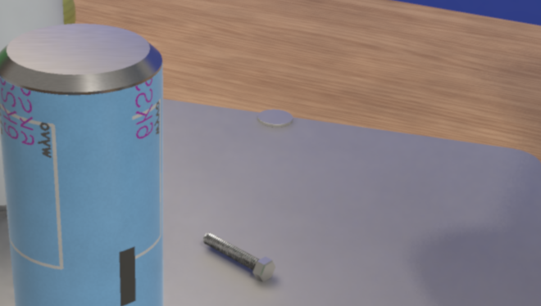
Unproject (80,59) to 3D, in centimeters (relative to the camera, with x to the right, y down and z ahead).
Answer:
(-5.9, -2.9, 30.1)

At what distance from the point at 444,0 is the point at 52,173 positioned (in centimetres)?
54.7

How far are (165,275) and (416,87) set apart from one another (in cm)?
27.3

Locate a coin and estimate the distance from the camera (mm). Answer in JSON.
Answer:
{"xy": [275, 118], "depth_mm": 581}

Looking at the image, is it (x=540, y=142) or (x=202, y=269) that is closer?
(x=202, y=269)

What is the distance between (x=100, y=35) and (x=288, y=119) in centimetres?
26.9

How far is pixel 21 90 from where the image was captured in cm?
29.2

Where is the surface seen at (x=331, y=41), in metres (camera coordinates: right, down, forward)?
(0.045, -0.083, 0.711)

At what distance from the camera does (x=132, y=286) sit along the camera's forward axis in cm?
32.9

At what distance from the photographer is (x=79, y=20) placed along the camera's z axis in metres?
0.72

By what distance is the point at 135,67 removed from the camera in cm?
30.0

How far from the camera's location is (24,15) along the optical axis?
0.43 metres

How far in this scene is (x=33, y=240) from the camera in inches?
12.47

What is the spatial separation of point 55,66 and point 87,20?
1.448ft

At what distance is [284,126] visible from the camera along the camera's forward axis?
575 millimetres

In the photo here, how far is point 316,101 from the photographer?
2.006 feet

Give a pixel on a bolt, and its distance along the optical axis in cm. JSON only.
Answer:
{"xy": [241, 256], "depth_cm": 43.7}
